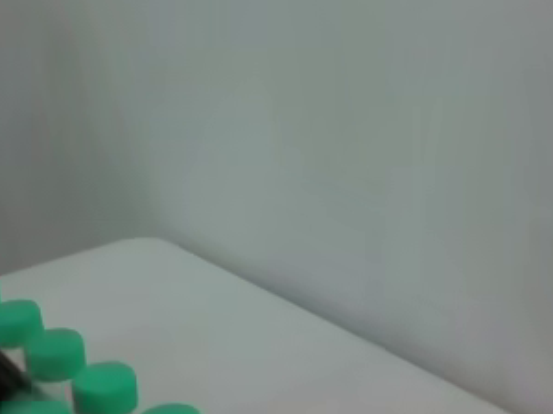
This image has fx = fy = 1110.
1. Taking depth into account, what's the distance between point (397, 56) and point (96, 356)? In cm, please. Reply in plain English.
Point (397, 56) and point (96, 356) are 21.3cm apart.
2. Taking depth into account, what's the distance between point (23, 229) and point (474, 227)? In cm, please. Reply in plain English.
Point (23, 229) and point (474, 227) are 50.7cm apart.
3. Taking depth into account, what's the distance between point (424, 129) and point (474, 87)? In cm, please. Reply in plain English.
Point (424, 129) and point (474, 87) are 3.9cm apart.
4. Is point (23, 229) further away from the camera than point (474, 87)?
Yes.
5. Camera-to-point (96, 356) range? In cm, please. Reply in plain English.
The picture puts point (96, 356) at a depth of 56.8cm.
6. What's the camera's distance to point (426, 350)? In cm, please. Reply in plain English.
The camera sees point (426, 350) at a depth of 55.5cm.
